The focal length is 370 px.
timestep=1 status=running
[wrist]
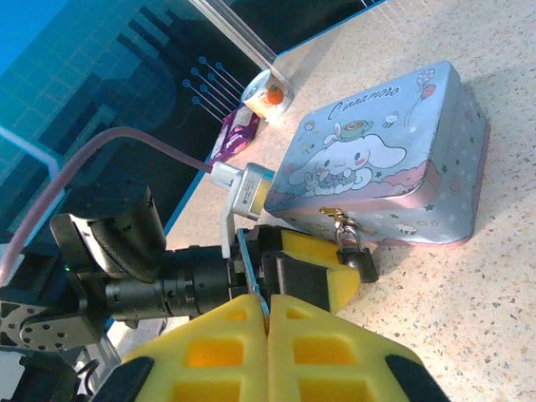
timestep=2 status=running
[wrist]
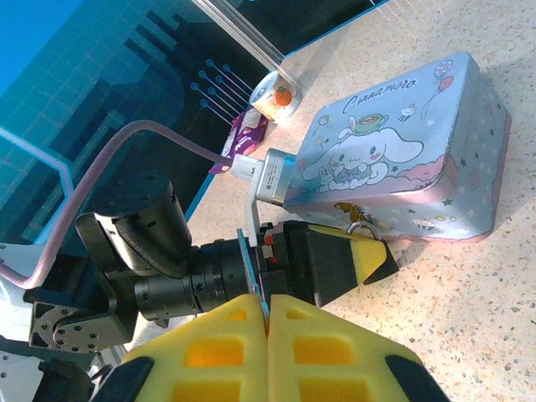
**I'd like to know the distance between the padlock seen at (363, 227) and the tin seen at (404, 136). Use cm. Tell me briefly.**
Around 7.9 cm.

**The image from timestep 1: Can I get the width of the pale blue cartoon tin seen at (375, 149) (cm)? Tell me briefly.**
Close to 18.4 cm.

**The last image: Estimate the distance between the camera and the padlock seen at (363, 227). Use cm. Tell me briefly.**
Its depth is about 30.3 cm.

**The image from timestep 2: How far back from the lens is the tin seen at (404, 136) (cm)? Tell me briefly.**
It's about 28.1 cm away.

